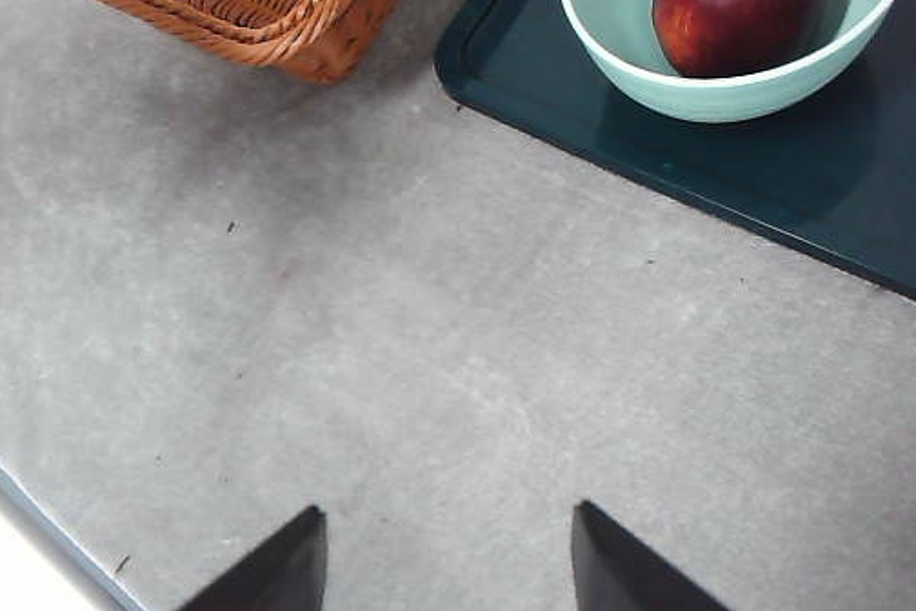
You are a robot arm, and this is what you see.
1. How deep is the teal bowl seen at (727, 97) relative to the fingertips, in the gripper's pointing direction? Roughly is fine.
Estimated 18 centimetres.
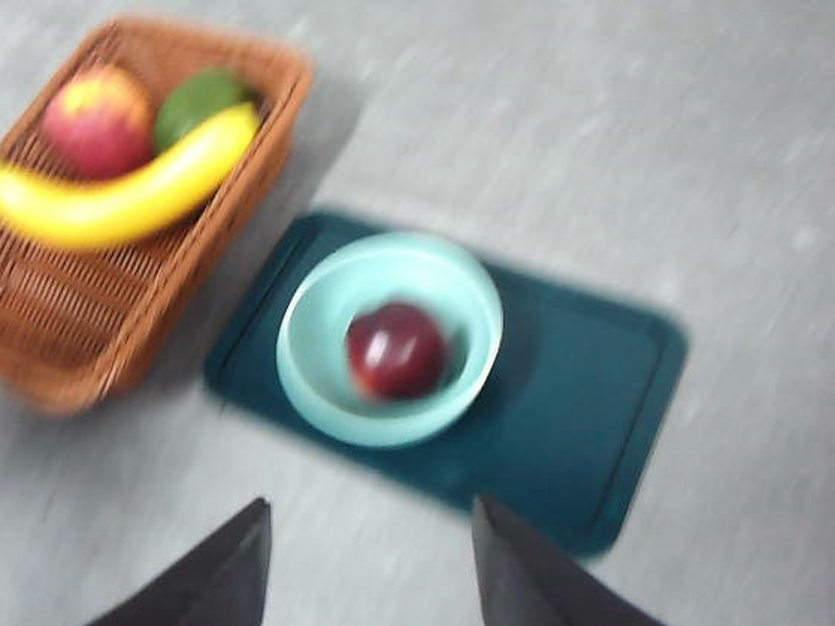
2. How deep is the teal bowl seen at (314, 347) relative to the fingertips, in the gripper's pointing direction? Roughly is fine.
Estimated 26 centimetres.
